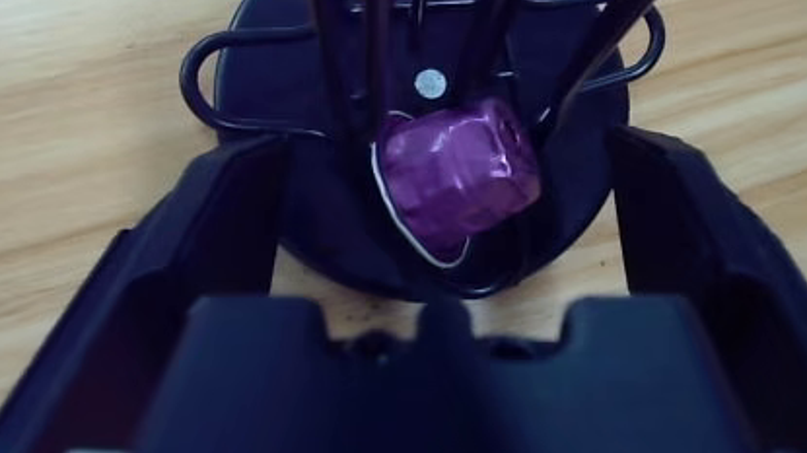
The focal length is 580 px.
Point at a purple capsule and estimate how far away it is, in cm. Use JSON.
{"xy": [456, 170], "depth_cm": 11.4}
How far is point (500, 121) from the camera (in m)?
0.12
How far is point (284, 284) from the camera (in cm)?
14.5
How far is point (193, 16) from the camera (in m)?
0.16
